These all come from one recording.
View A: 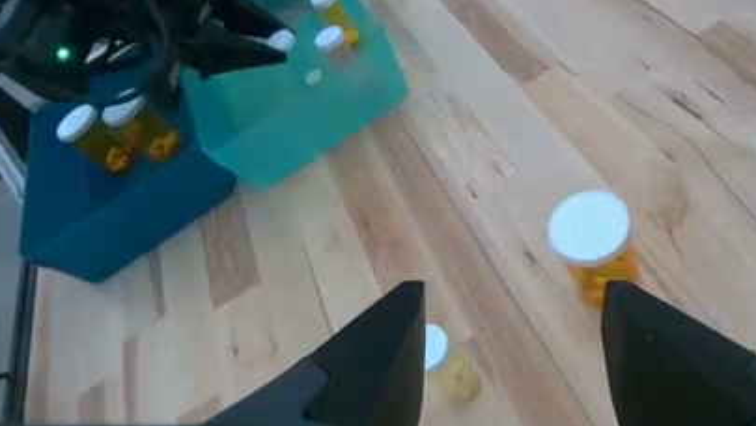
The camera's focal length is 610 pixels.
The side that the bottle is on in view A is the left.
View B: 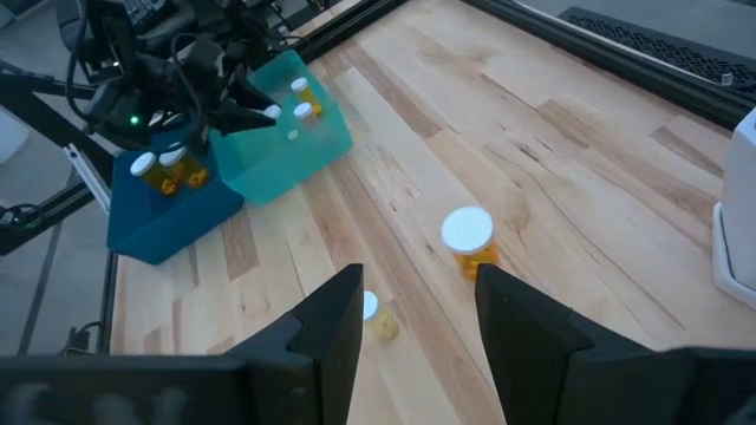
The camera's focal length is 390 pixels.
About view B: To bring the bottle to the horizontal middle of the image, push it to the right.
